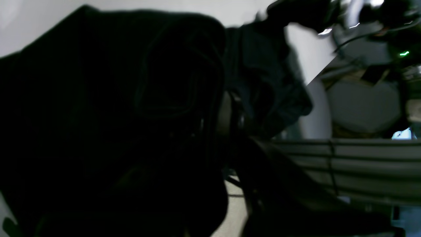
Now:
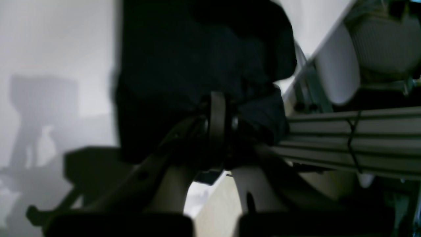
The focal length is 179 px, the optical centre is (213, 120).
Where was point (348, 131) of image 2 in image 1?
[329, 153]
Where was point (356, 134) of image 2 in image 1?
[335, 156]
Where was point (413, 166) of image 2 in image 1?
[382, 186]
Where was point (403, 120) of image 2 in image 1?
[373, 148]
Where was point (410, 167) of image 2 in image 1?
[380, 187]
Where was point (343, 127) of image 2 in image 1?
[324, 150]
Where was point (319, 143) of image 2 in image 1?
[303, 161]
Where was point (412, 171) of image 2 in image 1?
[381, 191]
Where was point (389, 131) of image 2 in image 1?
[363, 155]
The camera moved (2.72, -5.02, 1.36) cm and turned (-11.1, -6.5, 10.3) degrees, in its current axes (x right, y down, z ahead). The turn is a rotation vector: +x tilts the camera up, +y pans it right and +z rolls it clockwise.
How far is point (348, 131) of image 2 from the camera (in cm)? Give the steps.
Same point in image 1: (329, 153)
Lens distortion: small
Corrected for the turn = (329, 153) rotated by (11.1, 6.5, -10.3) degrees = (361, 95)
Parallax in y = 95 - 131 = -36 px
Pixels from centre = 95 - 120 = -25 px
Depth = (focal length × move down - pixels from centre × move ahead) / parallax = (179 × (-5.02) - (-25) × 1.36) / (-36) = (-898.58 - (-34)) / (-36) = -864.58 / (-36) = 24.0 cm
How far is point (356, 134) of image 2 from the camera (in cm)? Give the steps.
Same point in image 1: (335, 156)
Lens distortion: small
Corrected for the turn = (335, 156) rotated by (11.1, 6.5, -10.3) degrees = (368, 97)
Parallax in y = 97 - 134 = -37 px
Pixels from centre = 97 - 120 = -23 px
Depth = (focal length × move down - pixels from centre × move ahead) / parallax = (179 × (-5.02) - (-23) × 1.36) / (-37) = (-898.58 - (-31.28)) / (-37) = -867.3 / (-37) = 23.4 cm
